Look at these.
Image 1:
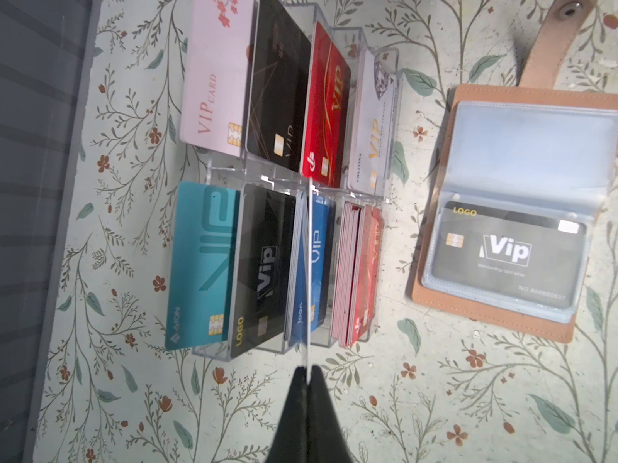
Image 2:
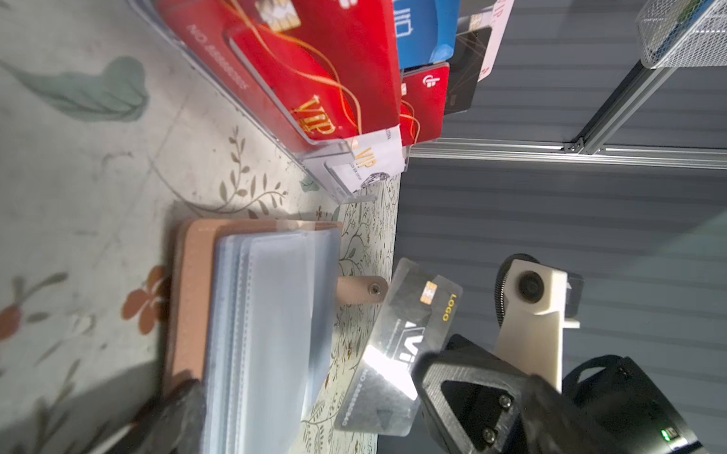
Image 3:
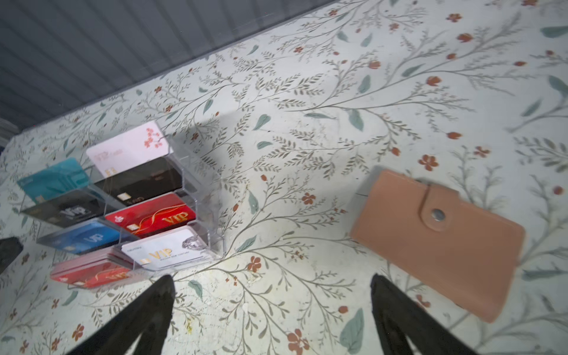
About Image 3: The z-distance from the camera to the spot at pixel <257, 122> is 30 centimeters.
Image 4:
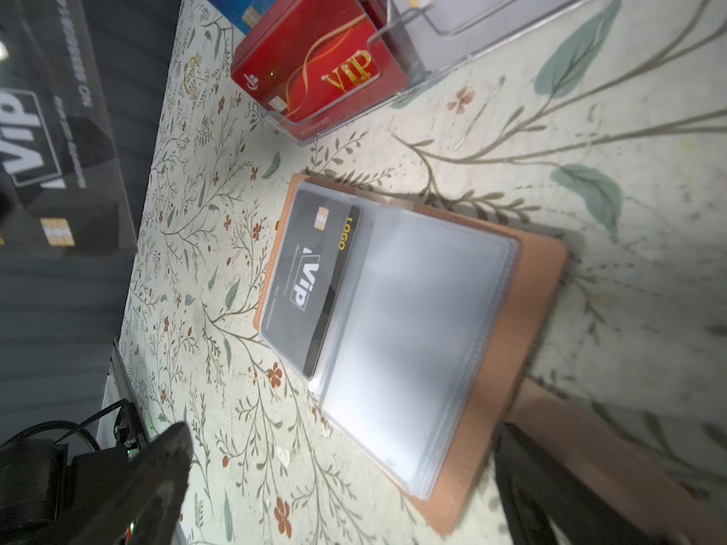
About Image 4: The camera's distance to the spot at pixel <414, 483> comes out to 12 centimeters.
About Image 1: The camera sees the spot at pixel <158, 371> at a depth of 28 centimeters.
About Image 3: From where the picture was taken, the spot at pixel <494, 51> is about 23 centimeters away.
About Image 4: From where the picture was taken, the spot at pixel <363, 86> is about 15 centimeters away.
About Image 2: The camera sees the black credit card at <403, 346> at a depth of 21 centimeters.
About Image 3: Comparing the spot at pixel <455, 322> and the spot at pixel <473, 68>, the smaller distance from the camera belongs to the spot at pixel <455, 322>.
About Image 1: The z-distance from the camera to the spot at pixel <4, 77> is 27 centimeters.
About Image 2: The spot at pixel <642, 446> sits 23 centimeters from the camera.
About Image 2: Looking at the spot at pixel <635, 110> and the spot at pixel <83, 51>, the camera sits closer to the spot at pixel <83, 51>.
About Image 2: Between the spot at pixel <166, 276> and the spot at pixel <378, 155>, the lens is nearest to the spot at pixel <166, 276>.
